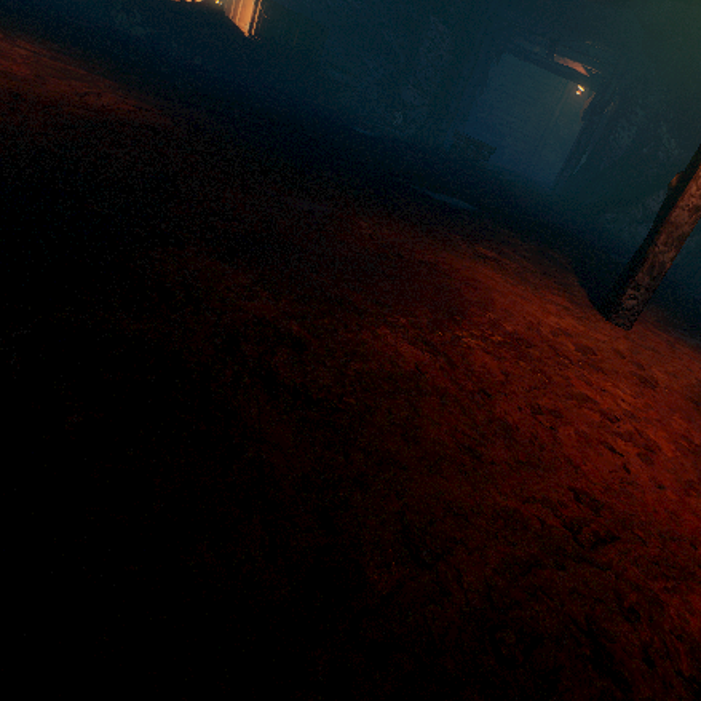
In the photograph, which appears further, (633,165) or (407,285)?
(633,165)

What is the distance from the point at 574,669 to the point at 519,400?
140cm

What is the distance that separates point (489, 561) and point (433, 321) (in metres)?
1.69

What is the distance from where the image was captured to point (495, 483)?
1.85 meters

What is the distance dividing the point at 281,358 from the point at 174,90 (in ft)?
21.6

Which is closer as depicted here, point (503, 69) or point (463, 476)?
point (463, 476)

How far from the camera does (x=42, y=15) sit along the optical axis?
8.34 metres

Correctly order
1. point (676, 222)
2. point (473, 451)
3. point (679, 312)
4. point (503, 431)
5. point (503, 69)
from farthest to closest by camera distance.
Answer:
1. point (503, 69)
2. point (679, 312)
3. point (676, 222)
4. point (503, 431)
5. point (473, 451)

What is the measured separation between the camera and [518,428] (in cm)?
227

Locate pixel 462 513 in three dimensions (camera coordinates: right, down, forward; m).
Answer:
(0.37, 0.52, 1.62)

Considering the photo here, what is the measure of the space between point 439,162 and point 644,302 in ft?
24.5

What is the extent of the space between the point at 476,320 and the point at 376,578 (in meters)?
2.18

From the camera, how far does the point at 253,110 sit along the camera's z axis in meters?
7.76

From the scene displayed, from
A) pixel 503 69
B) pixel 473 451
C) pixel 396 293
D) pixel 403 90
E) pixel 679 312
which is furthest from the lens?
pixel 503 69

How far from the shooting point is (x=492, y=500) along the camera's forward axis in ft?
5.76

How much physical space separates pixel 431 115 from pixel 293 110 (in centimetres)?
705

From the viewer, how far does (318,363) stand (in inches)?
84.5

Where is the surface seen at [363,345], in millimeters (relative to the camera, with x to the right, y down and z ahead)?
(76, -22, 2427)

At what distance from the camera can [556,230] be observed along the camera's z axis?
810 cm

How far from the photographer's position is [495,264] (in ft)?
16.9

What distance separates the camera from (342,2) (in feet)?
49.2

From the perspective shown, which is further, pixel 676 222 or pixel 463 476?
pixel 676 222

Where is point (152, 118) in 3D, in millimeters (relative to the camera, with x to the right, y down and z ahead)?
(-1776, -2127, 4899)
